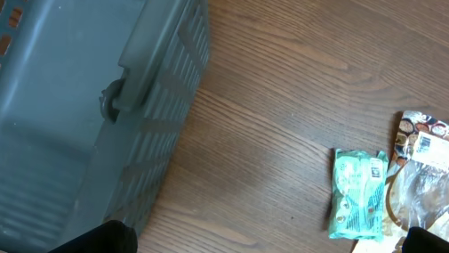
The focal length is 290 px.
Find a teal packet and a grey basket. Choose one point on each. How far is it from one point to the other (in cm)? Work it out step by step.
Teal packet: at (358, 175), depth ≈ 38.9 cm
Grey basket: at (88, 31), depth ≈ 38.2 cm
Gap in the image plane ≈ 41.0 cm
Depth gap = 38.9 − 38.2 = 0.7 cm
Distance = √(gap in the image plane² + depth gap²) = √(41.0² + 0.7²) = 41.0 cm
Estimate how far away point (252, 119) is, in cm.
40.8
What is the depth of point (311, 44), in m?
0.414
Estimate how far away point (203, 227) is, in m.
0.403
